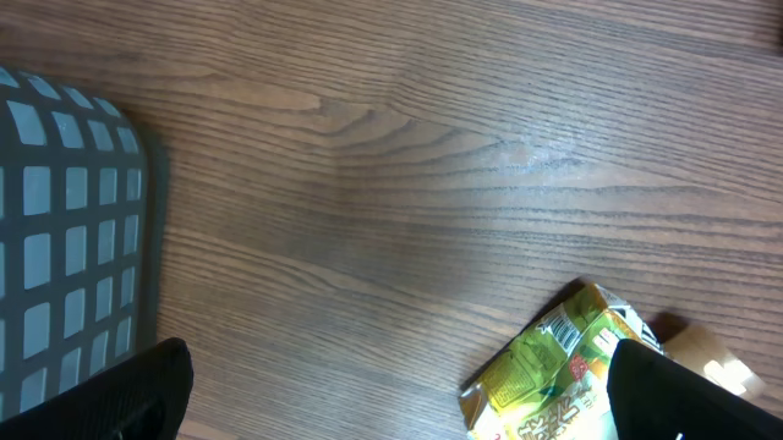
What's the remaining forward stroke to the green packet at 536,397?
1: 11.0 centimeters
2: 66.9 centimeters
3: 36.6 centimeters
4: 20.1 centimeters
Answer: 1
For the next grasp on the green packet at 536,397, shift left or shift right?
1: right
2: left
Answer: 1
To aim straight at the green packet at 536,397, how far up or down in the gripper frame should the gripper travel?
1: up 14.4 centimeters
2: down 14.4 centimeters
Answer: 2
